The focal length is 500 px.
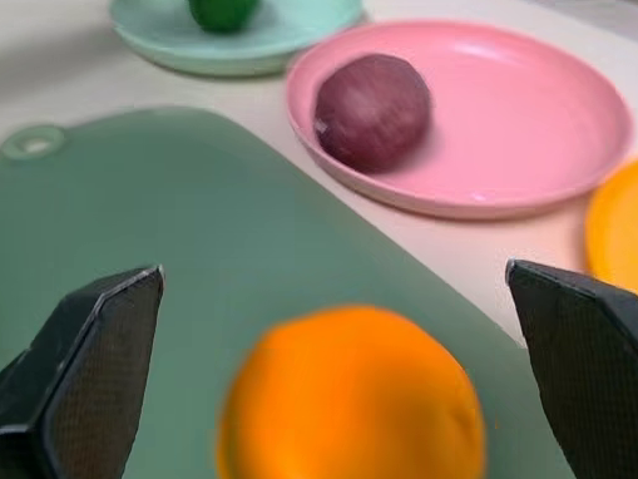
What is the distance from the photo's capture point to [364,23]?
0.411 m

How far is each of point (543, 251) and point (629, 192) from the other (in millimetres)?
62

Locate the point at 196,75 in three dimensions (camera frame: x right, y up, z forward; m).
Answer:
(-0.087, 0.115, 0.345)

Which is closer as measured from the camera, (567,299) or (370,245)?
(567,299)

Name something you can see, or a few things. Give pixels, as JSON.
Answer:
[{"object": "green board", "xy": [207, 223]}]

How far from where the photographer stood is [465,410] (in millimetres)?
127

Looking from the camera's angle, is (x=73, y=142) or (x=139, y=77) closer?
(x=73, y=142)

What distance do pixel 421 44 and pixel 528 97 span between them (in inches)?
3.36

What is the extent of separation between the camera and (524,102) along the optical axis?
1.069 feet

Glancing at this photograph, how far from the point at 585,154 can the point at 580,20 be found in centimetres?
21.4

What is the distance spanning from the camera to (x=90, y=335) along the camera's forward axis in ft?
0.213

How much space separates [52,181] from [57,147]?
0.033 meters

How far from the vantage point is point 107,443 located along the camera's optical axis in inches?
2.70

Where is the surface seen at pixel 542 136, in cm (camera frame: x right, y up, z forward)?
(13.1, 6.1, 29.9)

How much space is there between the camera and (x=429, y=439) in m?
0.120

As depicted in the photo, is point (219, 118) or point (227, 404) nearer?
point (227, 404)

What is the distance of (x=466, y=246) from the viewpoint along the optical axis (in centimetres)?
24.2

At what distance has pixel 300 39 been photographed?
0.374 meters
